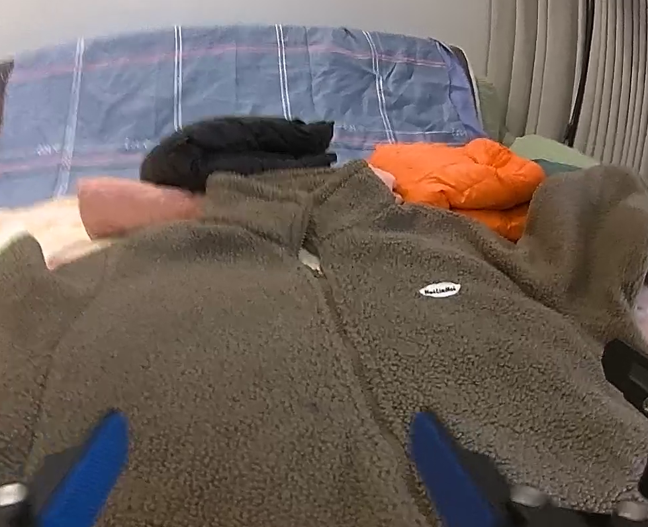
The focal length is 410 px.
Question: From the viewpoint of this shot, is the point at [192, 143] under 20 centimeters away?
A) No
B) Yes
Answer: A

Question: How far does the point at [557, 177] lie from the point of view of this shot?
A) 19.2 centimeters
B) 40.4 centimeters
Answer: B

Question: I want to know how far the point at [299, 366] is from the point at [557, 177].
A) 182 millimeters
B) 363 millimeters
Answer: B

